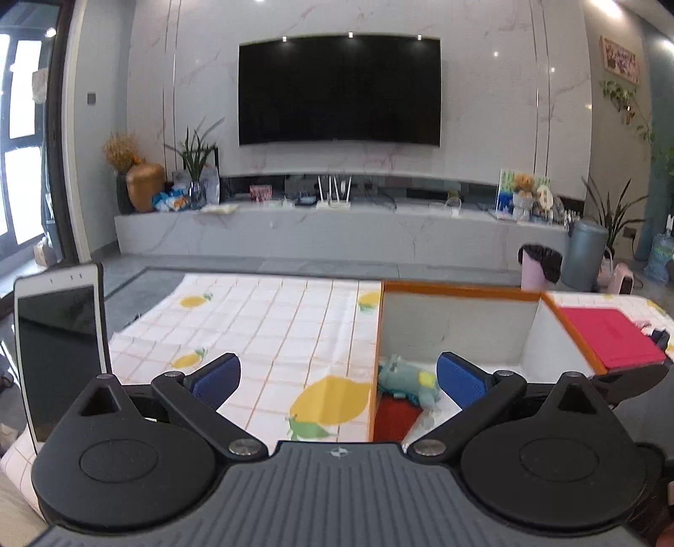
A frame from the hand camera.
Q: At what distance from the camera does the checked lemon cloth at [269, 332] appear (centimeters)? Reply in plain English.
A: In this image, the depth of the checked lemon cloth at [269, 332] is roughly 47.5 cm.
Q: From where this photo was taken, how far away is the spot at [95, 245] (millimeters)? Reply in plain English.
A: The spot at [95, 245] lies at roughly 1912 mm from the camera.
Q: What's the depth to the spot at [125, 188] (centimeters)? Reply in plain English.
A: From where the picture was taken, the spot at [125, 188] is about 185.2 cm away.
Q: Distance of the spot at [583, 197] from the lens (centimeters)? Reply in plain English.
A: Looking through the camera, the spot at [583, 197] is about 168.8 cm away.
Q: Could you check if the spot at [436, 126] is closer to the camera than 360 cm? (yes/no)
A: yes
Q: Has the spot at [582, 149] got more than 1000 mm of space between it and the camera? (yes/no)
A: yes
